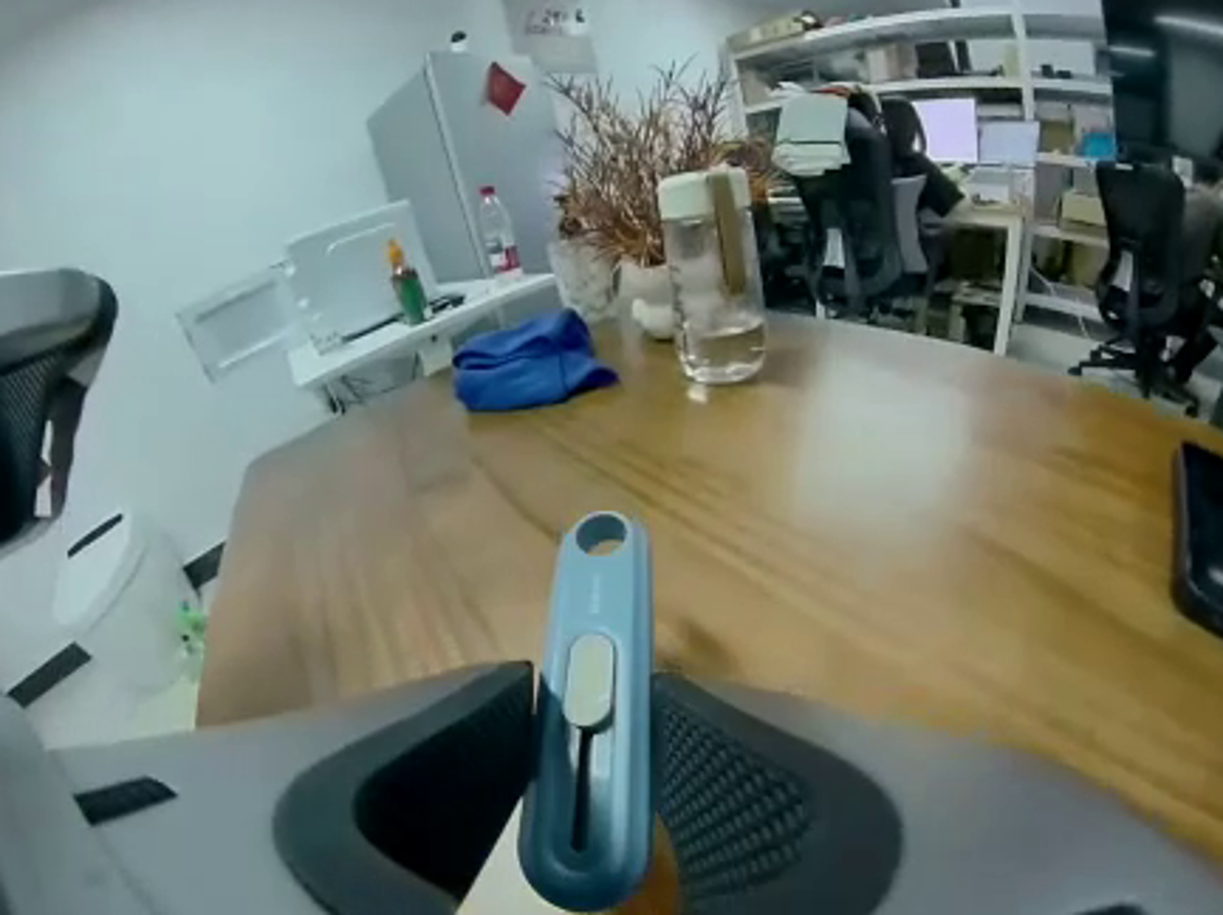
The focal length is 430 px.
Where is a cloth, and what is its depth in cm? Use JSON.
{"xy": [538, 362], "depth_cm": 40.0}
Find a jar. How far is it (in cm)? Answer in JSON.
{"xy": [713, 266], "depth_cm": 28.5}
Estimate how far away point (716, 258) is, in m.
0.281
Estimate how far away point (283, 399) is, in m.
1.589
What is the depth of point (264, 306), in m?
1.054
